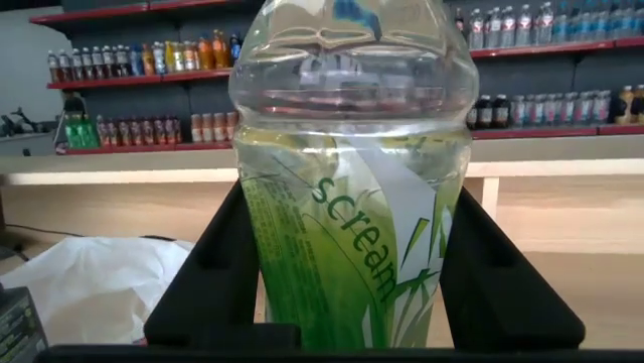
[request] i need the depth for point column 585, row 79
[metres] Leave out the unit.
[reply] 1.62
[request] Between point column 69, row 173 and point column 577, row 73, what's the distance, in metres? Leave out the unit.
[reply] 2.04
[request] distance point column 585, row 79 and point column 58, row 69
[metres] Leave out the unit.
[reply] 2.65
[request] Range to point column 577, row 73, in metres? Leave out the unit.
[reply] 1.62
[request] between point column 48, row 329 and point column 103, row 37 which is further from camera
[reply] point column 103, row 37
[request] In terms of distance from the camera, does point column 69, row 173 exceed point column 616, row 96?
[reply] Nope.
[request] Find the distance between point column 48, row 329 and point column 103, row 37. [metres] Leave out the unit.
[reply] 1.93
